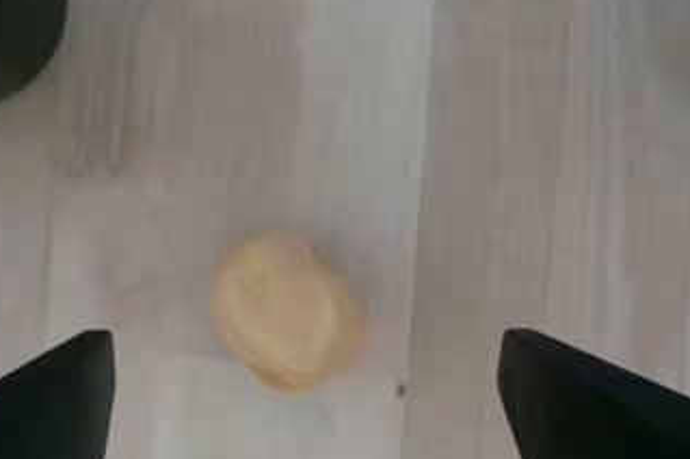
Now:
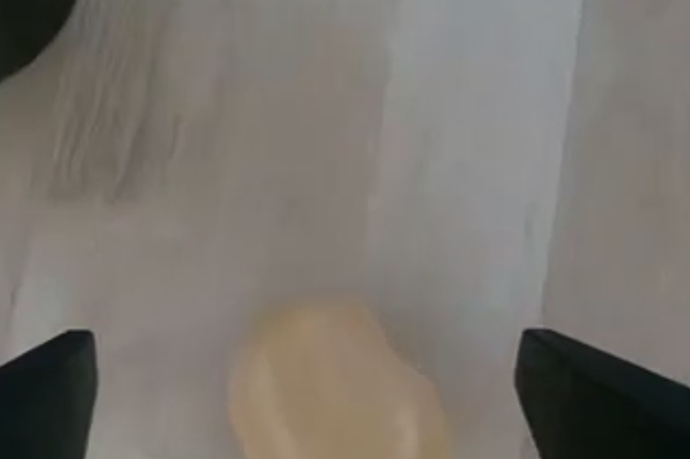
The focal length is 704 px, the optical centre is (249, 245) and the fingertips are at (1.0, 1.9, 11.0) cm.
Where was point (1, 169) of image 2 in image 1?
[25, 159]
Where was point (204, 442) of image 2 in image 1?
[197, 336]
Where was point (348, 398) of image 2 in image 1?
[288, 295]
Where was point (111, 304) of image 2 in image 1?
[122, 253]
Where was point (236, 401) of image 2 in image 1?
[216, 306]
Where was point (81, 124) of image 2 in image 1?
[81, 117]
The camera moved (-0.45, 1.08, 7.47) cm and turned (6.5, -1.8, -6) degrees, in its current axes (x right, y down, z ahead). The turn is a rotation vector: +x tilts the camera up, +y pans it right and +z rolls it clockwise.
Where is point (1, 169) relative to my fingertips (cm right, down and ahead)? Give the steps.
Same point in image 1: (25, 159)
Lens distortion: small
With the camera's turn undone = (25, 159) rotated by (-6.5, 1.8, 6) degrees = (57, 218)
Parallax in x = 57 - 1 = 56 px
Pixels from centre = 57 - 249 = -192 px
Depth = (focal length · move right - pixels from centre · move ahead) / parallax = (704 · (-0.45) - (-192) · 7.47) / 56 = (-316.8 - (-1434.24)) / 56 = 1117.44 / 56 = 20.0 cm
Right of the camera = (x - centre x) · depth / focal length = (1 - 249) · 20.0 / 704 = -7.0 cm
Down from the camera = (y - centre y) · depth / focal length = (169 - 245) · 20.0 / 704 = -2.2 cm
From the fingertips = (right, down, depth) - fingertips = (-7.0, -2.2, 20.0) - (1.0, 1.9, 11.0) = (-8.0, -4.1, 9.0) cm
Between the fingers? no
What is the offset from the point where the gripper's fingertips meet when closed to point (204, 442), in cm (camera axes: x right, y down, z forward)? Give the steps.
Same point in image 1: (197, 336)
Lens distortion: small, but the shift is too small to rely on once the turn is undone
Estimated depth ≈ 18.3 cm
Right of the camera = (x - centre x) · depth / focal length = (204 - 249) · 18.3 / 704 = -1.2 cm
Down from the camera = (y - centre y) · depth / focal length = (442 - 245) · 18.3 / 704 = 5.1 cm
From the fingertips = (right, down, depth) - fingertips = (-1.2, 5.1, 18.3) - (1.0, 1.9, 11.0) = (-2.2, 3.2, 7.3) cm
Between the fingers? no
